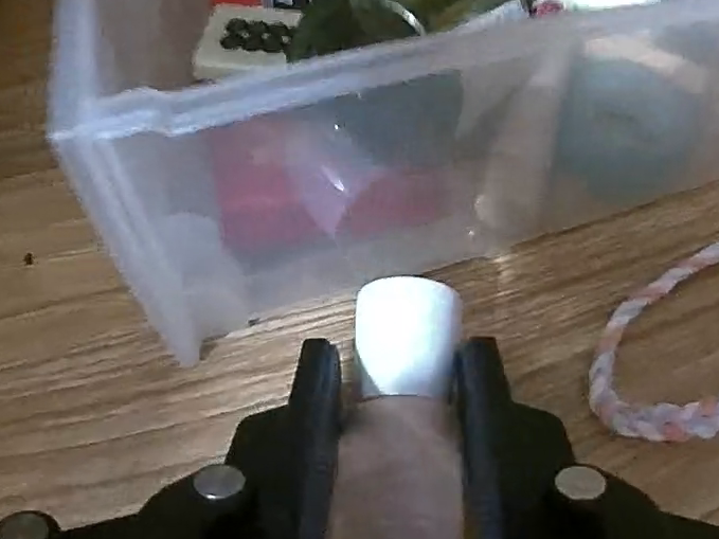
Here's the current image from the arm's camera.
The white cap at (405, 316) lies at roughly 0.123 m from the camera.
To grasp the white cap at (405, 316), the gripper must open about 0.020 m.
